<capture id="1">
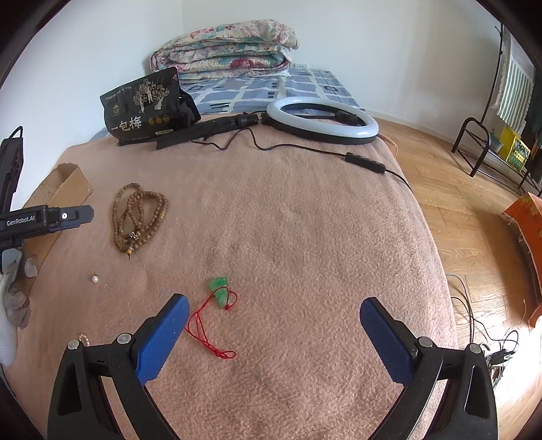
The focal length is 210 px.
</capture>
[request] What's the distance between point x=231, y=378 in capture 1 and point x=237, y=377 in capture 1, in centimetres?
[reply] approximately 0.6 cm
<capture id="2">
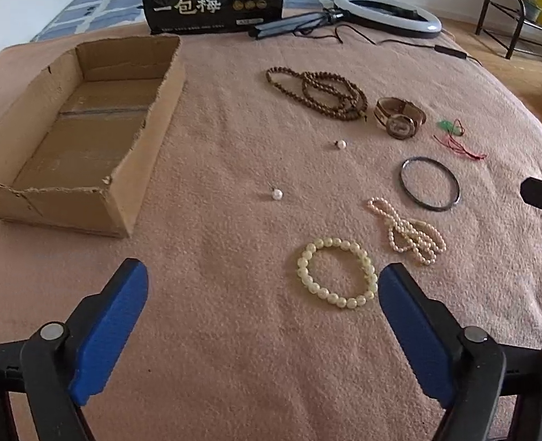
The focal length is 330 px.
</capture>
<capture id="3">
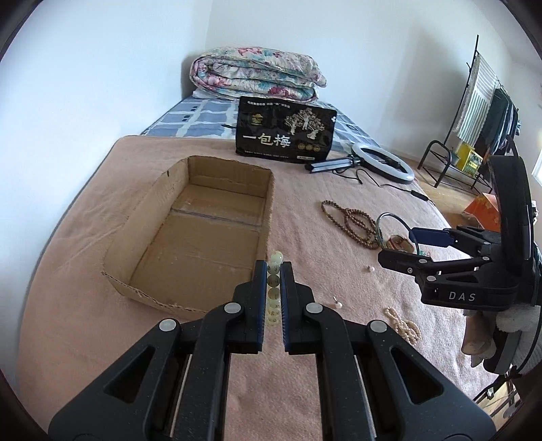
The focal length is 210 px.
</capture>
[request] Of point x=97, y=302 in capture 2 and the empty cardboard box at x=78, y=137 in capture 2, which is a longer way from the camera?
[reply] the empty cardboard box at x=78, y=137 in capture 2
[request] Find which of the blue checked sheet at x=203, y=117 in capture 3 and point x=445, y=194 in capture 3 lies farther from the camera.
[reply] point x=445, y=194 in capture 3
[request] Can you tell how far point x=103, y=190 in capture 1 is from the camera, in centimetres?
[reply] approximately 28.1 cm
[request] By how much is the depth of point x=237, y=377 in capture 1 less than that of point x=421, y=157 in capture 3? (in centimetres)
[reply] 173.4 cm
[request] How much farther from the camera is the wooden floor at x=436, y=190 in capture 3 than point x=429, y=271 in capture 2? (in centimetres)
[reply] 122.4 cm
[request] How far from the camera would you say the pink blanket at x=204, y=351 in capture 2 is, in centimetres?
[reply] approximately 20.7 cm
